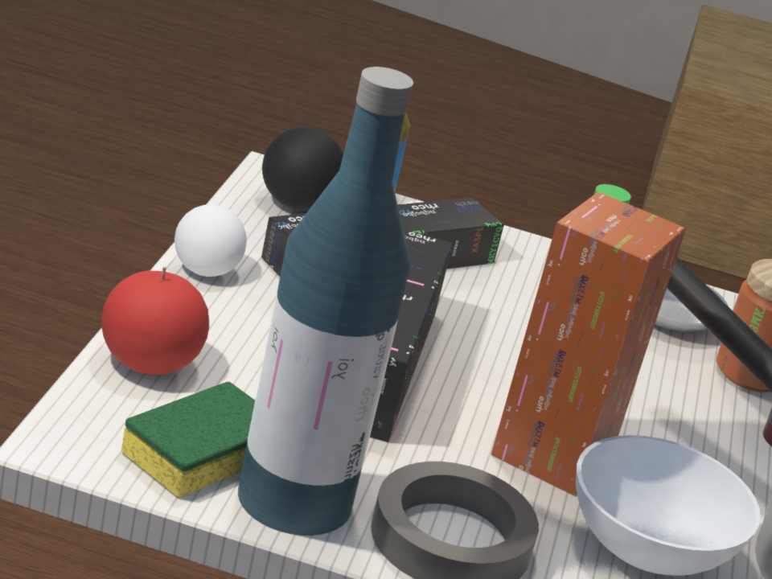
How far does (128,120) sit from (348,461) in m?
2.58

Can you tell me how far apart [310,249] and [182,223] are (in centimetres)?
34.8

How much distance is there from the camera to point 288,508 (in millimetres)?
1060

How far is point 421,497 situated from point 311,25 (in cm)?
323.5

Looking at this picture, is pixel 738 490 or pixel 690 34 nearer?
pixel 738 490

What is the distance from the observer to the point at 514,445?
118.2cm

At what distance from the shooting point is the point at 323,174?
4.685ft

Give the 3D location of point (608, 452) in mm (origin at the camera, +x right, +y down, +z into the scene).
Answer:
(153, 112, 1158)

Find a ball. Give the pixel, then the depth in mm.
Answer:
(301, 166), 1423 mm

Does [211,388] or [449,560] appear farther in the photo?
[211,388]

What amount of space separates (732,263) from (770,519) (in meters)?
2.38

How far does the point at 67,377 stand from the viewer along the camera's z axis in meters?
1.17

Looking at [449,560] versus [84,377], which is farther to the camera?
[84,377]

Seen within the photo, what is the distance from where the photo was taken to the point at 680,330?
54.91 inches

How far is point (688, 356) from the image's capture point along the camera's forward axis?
4.534ft

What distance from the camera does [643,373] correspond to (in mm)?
1342

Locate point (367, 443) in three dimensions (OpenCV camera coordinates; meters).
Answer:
(-0.012, 0.098, 1.068)

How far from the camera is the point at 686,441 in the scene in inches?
49.80
